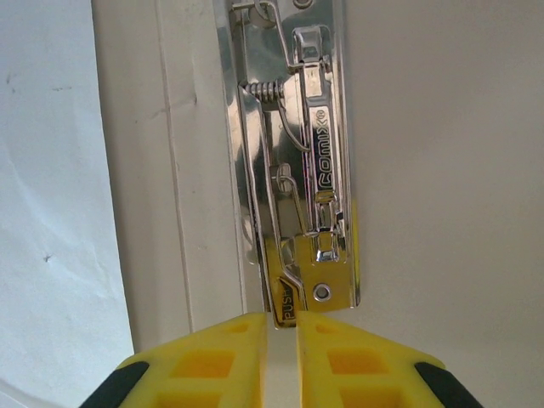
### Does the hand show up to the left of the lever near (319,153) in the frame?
Yep

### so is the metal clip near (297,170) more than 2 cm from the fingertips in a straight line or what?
Yep

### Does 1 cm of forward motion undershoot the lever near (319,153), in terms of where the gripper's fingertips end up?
Yep

